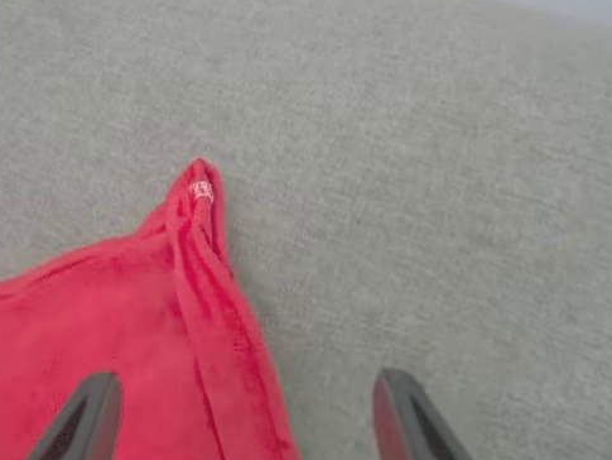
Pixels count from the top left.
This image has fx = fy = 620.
What's the depth to the red hem at (216, 332)? [centimetres] 20.1 cm
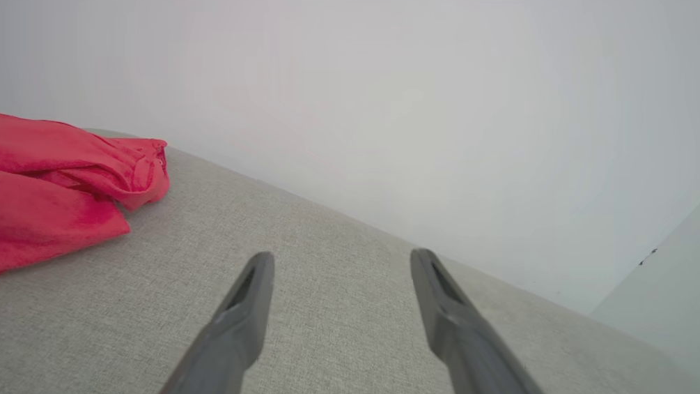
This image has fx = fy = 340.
What's the depth to the garment at (4, 190)? [centimetres] 19.4 cm
